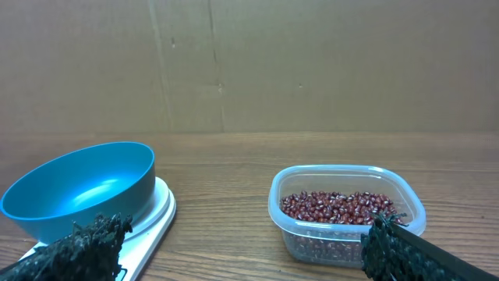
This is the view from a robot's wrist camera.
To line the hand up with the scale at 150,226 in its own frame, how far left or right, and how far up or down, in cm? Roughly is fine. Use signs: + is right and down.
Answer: -13, 17
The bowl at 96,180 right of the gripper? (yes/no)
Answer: No
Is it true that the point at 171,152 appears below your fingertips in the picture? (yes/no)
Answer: No
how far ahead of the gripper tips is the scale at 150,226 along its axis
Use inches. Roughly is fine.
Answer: 7
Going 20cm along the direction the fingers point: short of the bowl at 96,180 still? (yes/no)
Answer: Yes
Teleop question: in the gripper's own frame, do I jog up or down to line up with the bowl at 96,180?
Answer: down
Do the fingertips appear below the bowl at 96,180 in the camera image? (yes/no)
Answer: Yes
